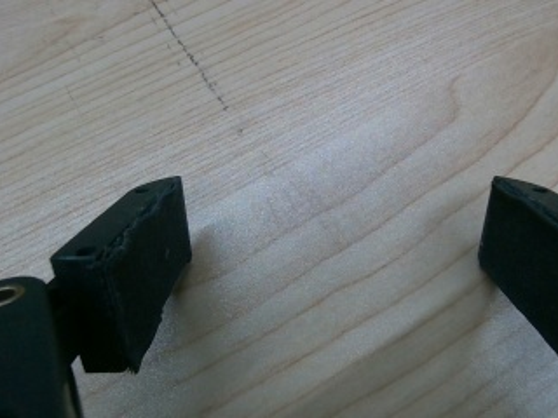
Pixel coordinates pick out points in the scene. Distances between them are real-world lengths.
Q: distance between the spot at pixel [2, 302] and the spot at pixel [285, 134]? -> They're about 8 cm apart.
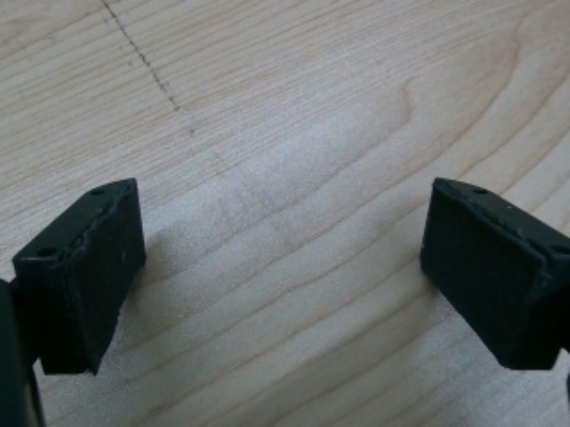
Q: distance between the spot at pixel [328, 324] and the spot at pixel [184, 324]? -> They're about 4 cm apart.
